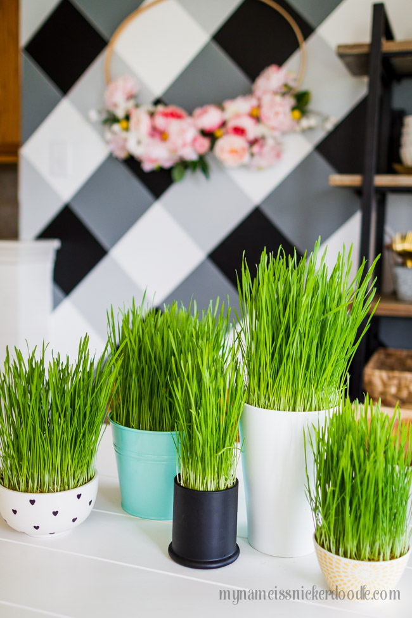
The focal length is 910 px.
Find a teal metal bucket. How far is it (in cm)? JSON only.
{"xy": [146, 470], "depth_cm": 129.2}
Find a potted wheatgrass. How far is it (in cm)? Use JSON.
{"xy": [291, 381], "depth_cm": 119.2}
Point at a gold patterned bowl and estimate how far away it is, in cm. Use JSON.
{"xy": [360, 575], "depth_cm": 110.5}
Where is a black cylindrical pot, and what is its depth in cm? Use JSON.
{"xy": [204, 527], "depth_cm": 117.3}
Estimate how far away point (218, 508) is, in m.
1.17
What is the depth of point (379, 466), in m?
1.08
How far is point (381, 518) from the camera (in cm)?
108.3
